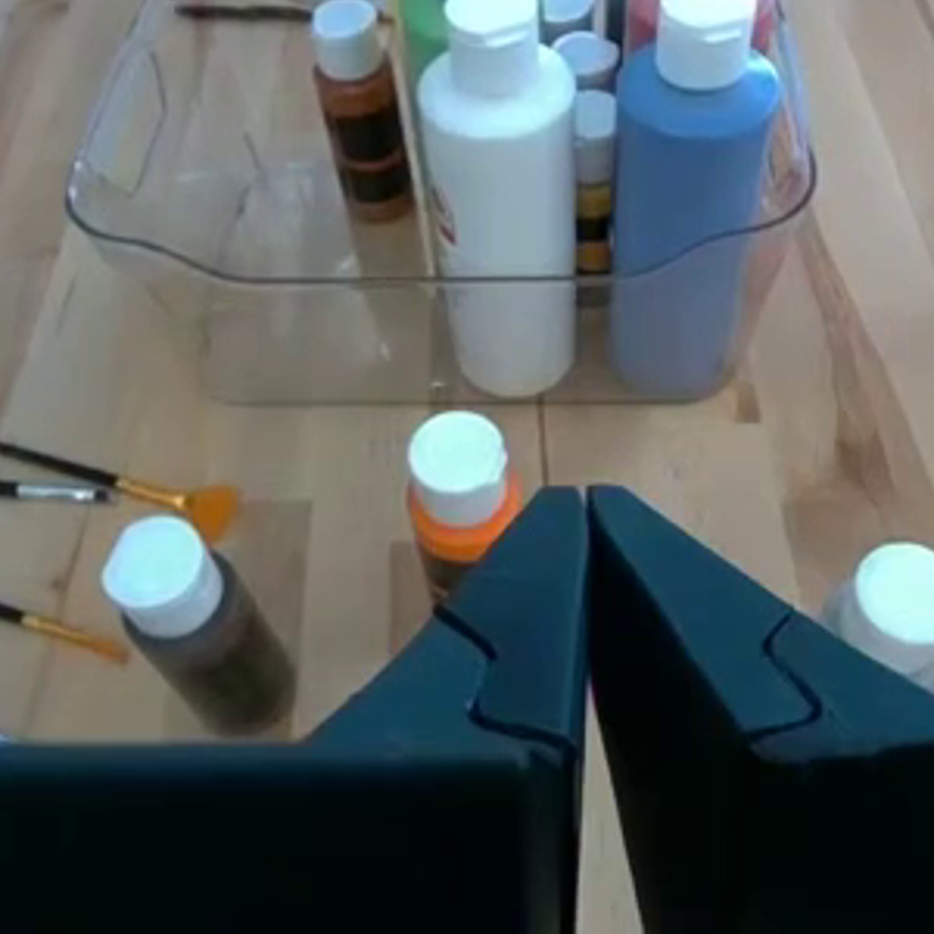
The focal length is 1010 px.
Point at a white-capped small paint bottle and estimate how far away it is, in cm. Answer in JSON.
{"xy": [895, 611], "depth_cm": 24.3}
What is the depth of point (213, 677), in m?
0.286
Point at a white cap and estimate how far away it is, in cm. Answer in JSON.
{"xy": [160, 574], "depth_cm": 26.1}
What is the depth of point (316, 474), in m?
0.393
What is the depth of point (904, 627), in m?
0.241
